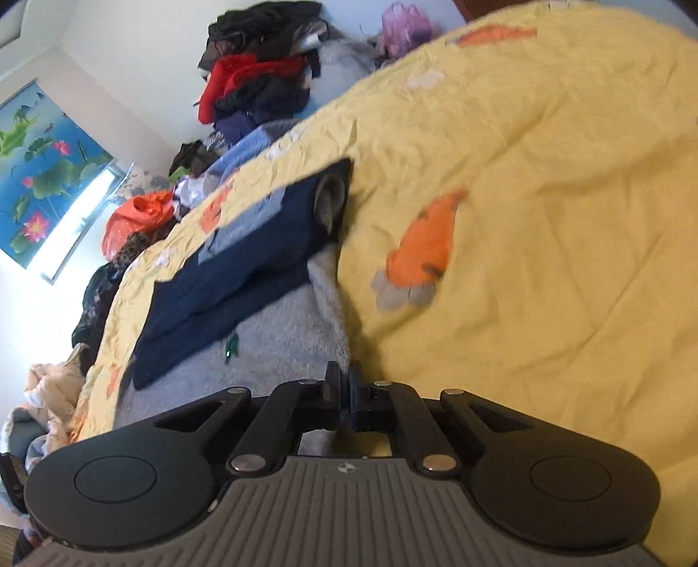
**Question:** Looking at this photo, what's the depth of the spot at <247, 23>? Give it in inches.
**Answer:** 52.0 in.

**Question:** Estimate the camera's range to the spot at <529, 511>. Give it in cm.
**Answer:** 3.8 cm.

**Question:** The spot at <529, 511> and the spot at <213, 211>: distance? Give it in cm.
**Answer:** 65.2 cm.

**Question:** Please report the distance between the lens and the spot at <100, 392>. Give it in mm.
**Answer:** 512 mm.

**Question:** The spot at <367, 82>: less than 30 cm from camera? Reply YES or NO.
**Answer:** NO.

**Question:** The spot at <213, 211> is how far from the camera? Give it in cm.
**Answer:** 58.9 cm.

